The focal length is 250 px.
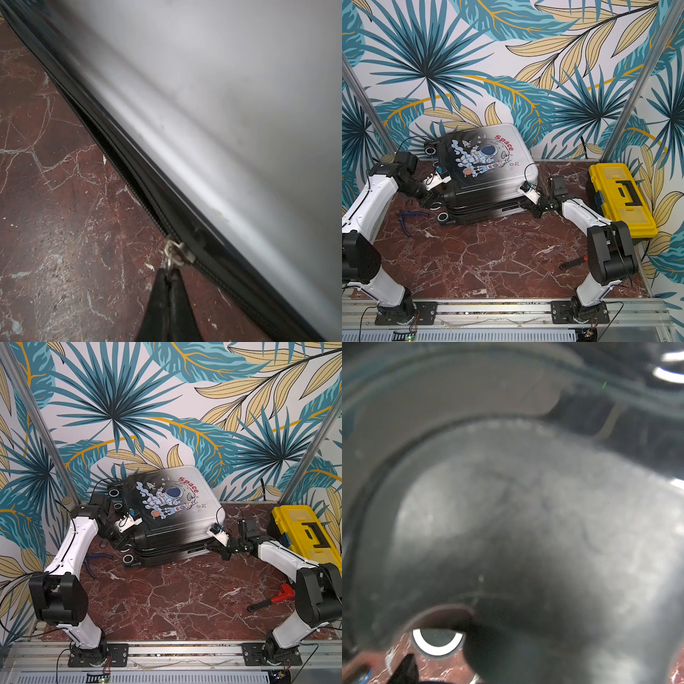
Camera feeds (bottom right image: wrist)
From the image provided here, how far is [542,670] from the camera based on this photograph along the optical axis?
1.59 inches

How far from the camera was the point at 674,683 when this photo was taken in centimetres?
32.2

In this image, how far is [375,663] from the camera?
239 mm

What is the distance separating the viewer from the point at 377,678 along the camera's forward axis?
9.37 inches

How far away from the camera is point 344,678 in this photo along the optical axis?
230 millimetres
